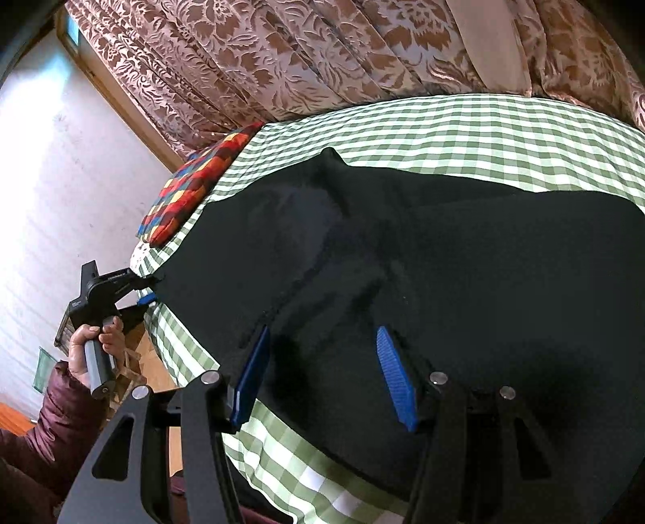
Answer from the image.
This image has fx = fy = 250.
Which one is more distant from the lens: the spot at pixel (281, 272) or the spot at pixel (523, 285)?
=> The spot at pixel (281, 272).
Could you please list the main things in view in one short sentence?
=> There is a black cloth on a green-and-white checked cover, a red checked cushion, a brown patterned curtain, black gripper jaws with blue pads, and a hand holding a black gripper.
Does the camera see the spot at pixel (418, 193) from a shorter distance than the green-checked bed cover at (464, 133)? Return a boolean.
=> True
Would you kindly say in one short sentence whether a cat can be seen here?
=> No, there is no cat in view.
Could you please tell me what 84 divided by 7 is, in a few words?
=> It is twelve.
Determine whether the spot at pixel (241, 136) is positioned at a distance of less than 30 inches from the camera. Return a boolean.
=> True
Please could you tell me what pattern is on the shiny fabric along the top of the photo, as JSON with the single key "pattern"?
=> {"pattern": "floral"}
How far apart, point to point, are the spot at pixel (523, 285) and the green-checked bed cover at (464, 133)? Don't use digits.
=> Nine inches.
